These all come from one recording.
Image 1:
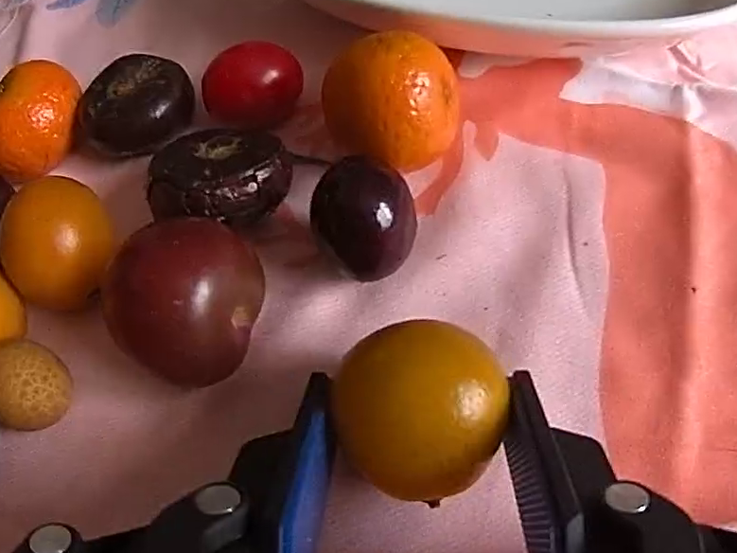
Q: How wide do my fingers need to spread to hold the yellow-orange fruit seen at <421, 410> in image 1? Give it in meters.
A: approx. 0.034 m
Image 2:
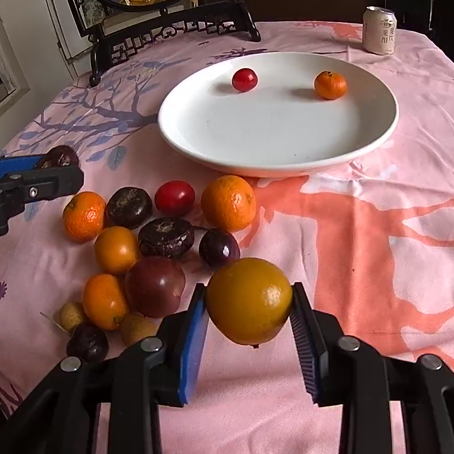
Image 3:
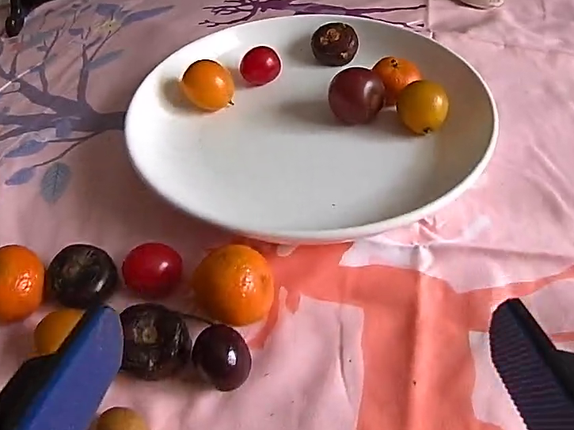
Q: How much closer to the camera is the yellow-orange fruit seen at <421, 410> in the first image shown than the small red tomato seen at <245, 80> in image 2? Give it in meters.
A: 0.216 m
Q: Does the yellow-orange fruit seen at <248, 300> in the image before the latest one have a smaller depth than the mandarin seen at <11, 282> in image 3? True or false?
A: true
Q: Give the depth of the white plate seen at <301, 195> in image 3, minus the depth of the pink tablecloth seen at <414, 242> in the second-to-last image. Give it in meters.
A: 0.119 m
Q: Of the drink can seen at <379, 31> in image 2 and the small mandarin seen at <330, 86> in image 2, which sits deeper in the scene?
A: the drink can
